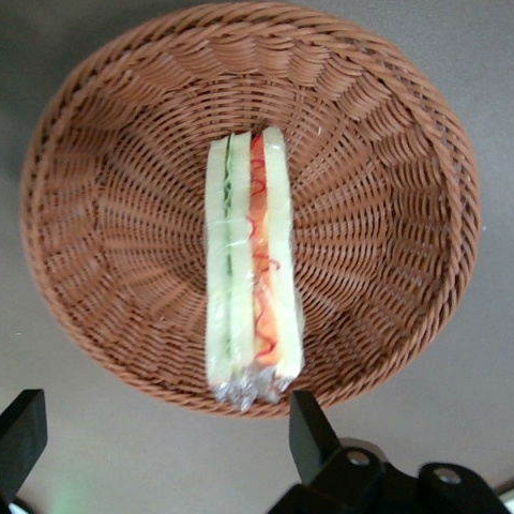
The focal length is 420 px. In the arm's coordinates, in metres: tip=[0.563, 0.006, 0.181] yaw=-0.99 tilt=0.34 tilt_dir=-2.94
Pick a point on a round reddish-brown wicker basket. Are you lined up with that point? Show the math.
Round reddish-brown wicker basket: at (383, 171)
Where the gripper would land: (215, 223)
Gap right in the image ≈ 0.113 m
Gap up in the image ≈ 0.048 m
Image right, in the arm's axes = (cos(yaw), sin(yaw)) = (cos(-0.99), sin(-0.99)) = (0.549, -0.836)
Image up, in the arm's axes = (-sin(yaw), cos(yaw)) = (0.836, 0.549)
Move = gap right × image right + gap up × image up = 0.113 × (0.549, -0.836) + 0.048 × (0.836, 0.549) = (0.102, -0.068) m
New position = tip + move = (0.563, 0.006) + (0.102, -0.068) = (0.665, -0.062) m
Length of the move = √(0.102² + (-0.068)²) = 0.123 m
Lined up (within 0.02 m)? 0.123 ≥ 0.02, so no
